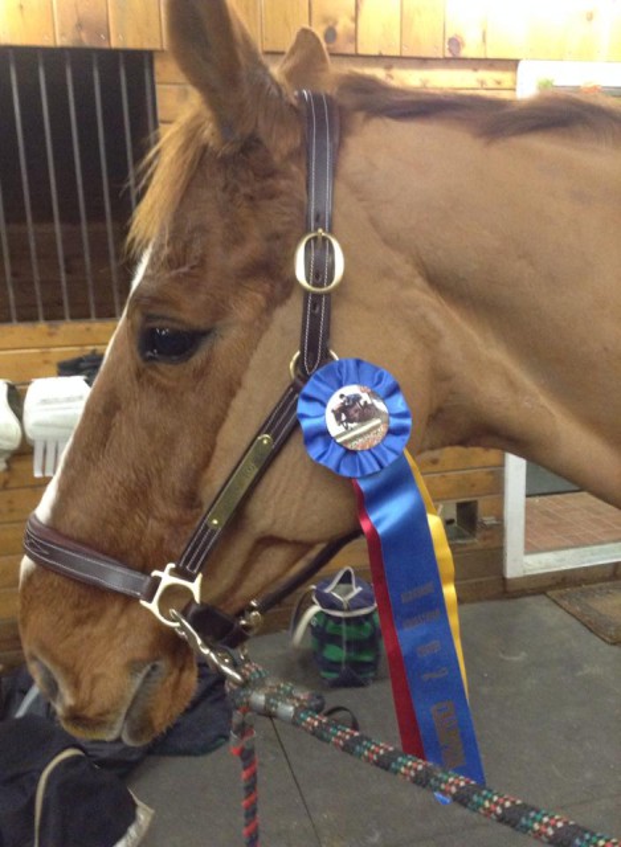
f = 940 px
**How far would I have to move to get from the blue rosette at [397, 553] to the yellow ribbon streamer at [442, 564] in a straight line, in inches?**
About 1.9 inches apart.

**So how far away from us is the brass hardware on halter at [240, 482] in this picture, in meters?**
Depth: 0.768 meters.

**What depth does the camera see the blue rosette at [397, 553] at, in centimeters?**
The camera is 80.9 centimeters from the blue rosette at [397, 553].

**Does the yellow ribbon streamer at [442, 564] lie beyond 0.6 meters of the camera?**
yes

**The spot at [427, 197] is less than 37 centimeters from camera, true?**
no

